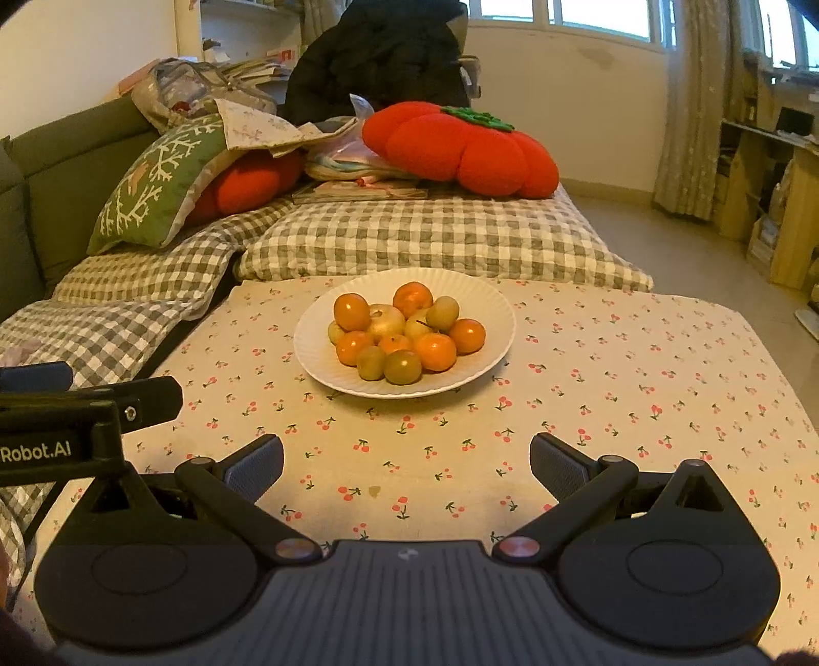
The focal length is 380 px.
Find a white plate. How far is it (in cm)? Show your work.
Location: (491, 307)
Opposite edges: (293, 345), (516, 322)
Size in pixels = √((516 - 293)² + (345 - 322)²) = 224 px
Real size ≈ 20.8 cm
Distance from the camera = focal length × real size / size in pixels = 380 × 20.8 / 224 = 35.3 cm
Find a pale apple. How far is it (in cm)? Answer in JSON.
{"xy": [384, 318], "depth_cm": 36.4}
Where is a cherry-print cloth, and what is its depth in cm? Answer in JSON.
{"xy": [614, 389], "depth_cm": 32.8}
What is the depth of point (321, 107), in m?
1.031
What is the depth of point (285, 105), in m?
1.020
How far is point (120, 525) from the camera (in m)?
0.051
